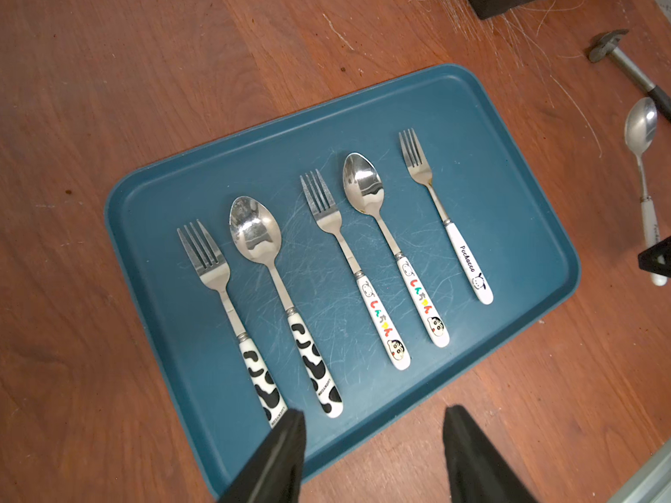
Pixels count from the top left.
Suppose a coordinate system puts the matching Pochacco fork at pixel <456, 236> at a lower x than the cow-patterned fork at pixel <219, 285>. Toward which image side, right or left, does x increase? left
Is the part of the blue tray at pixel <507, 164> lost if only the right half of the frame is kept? no
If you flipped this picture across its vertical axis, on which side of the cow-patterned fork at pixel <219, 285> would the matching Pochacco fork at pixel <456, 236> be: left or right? left
